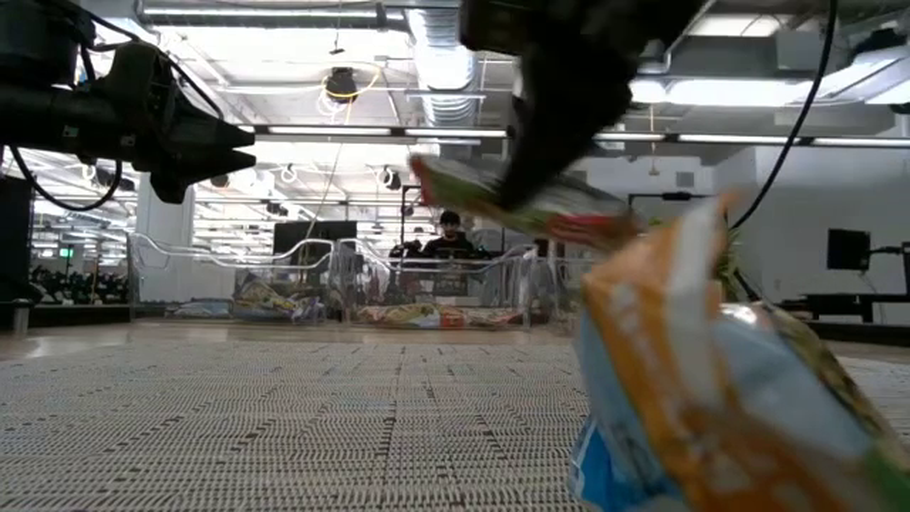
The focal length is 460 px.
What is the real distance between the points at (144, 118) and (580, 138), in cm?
33.9
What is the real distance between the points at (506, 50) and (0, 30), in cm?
42.6
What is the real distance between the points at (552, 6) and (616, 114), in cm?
6.6
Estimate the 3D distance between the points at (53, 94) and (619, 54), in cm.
45.5
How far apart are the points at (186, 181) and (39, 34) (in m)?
0.158
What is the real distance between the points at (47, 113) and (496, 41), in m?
0.382
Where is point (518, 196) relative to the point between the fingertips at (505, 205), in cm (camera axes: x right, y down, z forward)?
0.6, -0.3, -1.0
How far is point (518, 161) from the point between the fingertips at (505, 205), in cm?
2.5
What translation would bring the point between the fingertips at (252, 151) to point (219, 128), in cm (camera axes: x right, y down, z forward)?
-1.5, -1.3, -3.5
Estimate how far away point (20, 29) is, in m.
0.387
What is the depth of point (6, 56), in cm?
39.1
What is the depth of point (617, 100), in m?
0.226
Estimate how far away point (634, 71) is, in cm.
23.3
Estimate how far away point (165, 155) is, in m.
0.466
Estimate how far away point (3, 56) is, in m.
0.391
